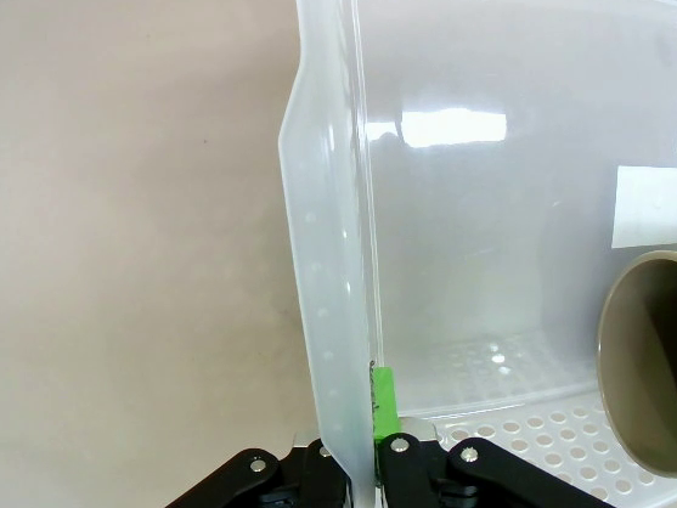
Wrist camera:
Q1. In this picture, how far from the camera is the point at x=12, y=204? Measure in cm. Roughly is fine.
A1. 18 centimetres

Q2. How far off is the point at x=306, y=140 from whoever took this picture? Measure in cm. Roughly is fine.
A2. 7 centimetres

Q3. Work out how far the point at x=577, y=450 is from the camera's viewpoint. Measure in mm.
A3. 156 millimetres

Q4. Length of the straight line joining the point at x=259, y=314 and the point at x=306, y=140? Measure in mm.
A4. 126 millimetres

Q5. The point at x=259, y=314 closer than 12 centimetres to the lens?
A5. no

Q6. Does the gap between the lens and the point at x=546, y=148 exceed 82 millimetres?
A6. yes

